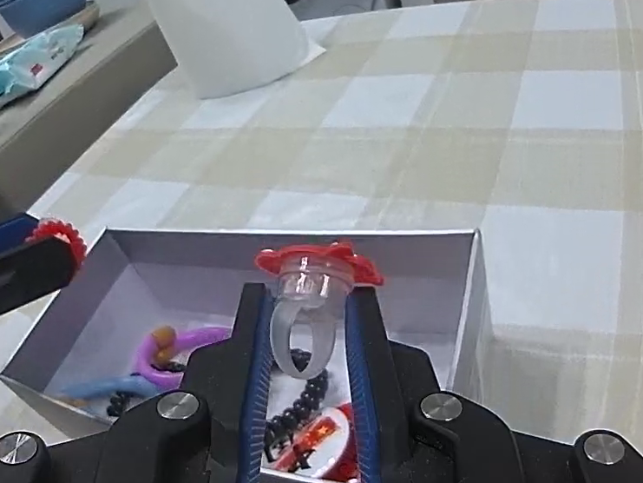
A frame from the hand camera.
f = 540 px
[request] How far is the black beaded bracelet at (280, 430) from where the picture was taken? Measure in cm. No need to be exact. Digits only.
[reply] 19
